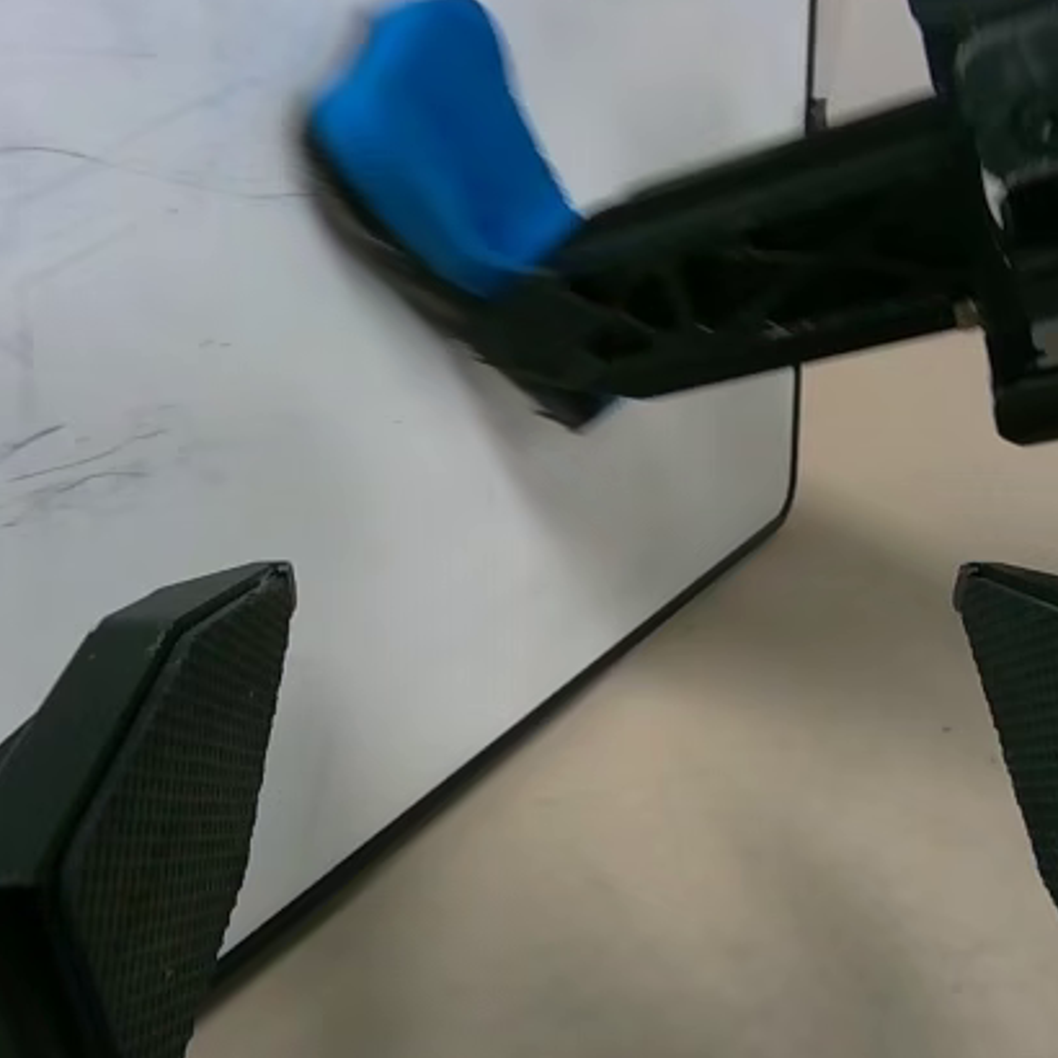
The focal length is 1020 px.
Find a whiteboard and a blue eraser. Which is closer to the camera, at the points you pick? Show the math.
Whiteboard: pixel (45, 341), depth ~ 11.2 cm
Blue eraser: pixel (421, 130), depth ~ 14.0 cm
Compare the depths: 11.2 < 14.0
Closer: whiteboard
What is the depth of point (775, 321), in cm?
13.3
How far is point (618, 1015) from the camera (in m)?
0.161
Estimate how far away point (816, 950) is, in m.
0.175
